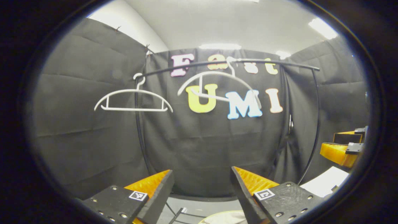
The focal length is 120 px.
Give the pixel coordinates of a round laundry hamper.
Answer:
(218,214)

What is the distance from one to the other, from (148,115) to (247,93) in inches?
46.74

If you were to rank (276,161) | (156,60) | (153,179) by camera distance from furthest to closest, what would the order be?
(156,60), (276,161), (153,179)

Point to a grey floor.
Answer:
[193,208]

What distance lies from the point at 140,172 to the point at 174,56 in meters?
1.703

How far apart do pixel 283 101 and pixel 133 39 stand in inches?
87.50

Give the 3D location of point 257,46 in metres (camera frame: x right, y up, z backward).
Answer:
(1.568, 2.041, -2.266)

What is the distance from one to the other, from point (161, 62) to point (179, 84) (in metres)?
0.500

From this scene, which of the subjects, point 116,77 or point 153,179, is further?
point 116,77

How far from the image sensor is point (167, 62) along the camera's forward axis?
54.44 inches

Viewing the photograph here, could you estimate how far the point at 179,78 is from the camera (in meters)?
1.306

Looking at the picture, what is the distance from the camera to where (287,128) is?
103.5 centimetres

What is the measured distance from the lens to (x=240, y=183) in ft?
0.350

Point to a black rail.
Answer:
(229,63)

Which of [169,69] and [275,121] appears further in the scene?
[275,121]

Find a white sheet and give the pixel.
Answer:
(327,181)

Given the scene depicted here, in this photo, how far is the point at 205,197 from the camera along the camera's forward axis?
1048 millimetres

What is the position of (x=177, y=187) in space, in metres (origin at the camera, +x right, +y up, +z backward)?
(-0.262, -1.046, -1.061)

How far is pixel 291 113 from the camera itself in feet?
3.280

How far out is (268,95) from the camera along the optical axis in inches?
47.03

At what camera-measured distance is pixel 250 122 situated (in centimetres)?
115.0
